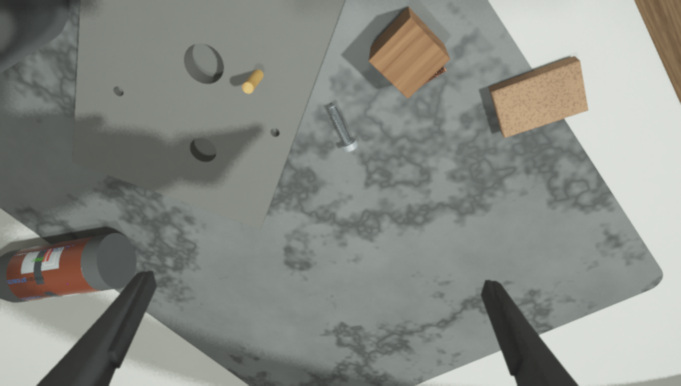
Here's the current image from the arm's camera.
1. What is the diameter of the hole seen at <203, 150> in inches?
~0.7 inches.
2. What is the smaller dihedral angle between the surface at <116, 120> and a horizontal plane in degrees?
~0°.
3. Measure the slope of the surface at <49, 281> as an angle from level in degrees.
~15°.
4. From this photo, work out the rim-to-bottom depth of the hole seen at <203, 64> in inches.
~0.6 inches.
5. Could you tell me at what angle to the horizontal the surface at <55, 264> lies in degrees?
~46°.
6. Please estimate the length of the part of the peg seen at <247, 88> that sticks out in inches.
~0.9 inches.
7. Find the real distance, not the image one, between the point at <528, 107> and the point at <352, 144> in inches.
~4.6 inches.
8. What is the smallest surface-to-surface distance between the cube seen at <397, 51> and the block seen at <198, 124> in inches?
~1.0 inches.
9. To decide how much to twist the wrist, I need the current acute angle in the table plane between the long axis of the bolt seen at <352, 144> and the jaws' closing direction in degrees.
~64°.
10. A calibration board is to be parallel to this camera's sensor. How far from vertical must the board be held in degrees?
~57°.
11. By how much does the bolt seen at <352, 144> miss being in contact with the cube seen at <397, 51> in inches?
~1.7 inches.
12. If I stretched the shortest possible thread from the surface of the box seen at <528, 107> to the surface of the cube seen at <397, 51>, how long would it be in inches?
~1.6 inches.
